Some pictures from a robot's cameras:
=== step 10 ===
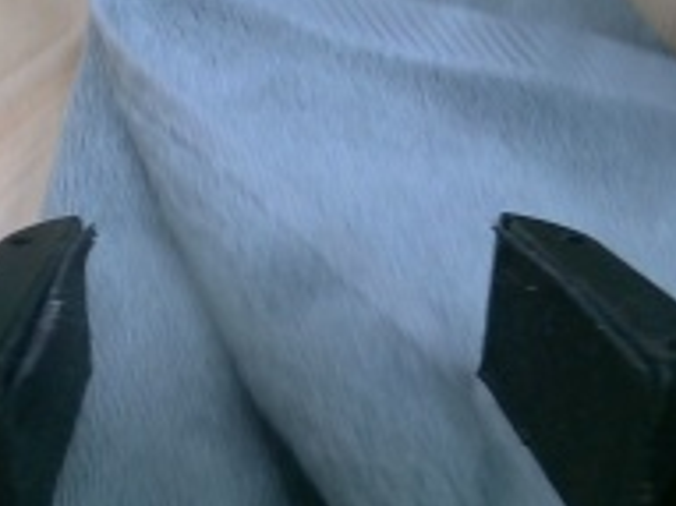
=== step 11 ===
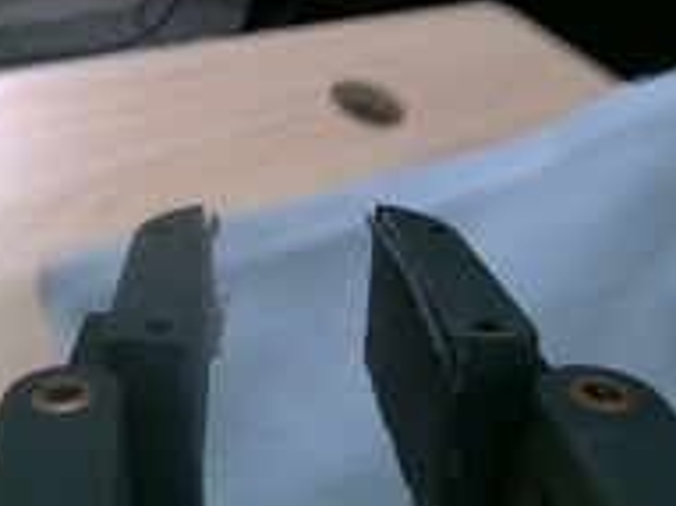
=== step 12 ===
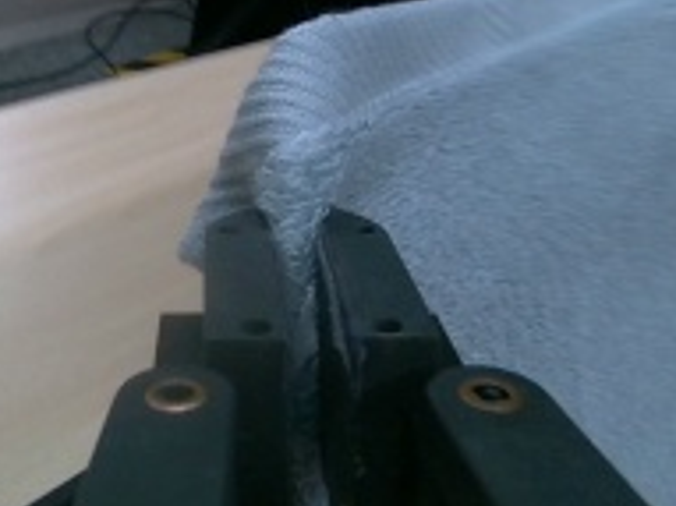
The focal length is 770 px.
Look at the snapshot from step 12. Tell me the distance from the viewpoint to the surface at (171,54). Somewhere near 182.7 cm.
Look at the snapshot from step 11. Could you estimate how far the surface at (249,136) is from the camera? Roughly 41.8 cm.
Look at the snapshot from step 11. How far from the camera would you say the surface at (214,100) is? That's 43.1 cm.
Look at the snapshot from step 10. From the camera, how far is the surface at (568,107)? It's about 22.0 cm away.
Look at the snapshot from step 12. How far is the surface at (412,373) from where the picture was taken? Its depth is about 8.1 cm.
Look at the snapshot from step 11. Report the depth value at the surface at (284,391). The depth is 28.8 cm.
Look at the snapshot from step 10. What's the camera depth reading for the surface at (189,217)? Close to 14.2 cm.
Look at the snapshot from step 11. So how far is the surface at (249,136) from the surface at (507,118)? It's about 20.0 cm.
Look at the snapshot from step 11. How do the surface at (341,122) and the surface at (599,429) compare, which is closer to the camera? The surface at (599,429) is closest.
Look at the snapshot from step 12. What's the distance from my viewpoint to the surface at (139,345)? It's about 32.4 cm away.
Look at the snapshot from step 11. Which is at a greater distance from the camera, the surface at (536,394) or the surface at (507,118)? Looks like the surface at (507,118).
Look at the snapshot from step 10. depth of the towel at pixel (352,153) Roughly 18.2 cm from the viewpoint.
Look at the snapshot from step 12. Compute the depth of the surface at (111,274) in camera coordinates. Around 34.9 cm.
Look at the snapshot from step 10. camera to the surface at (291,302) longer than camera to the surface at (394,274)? no
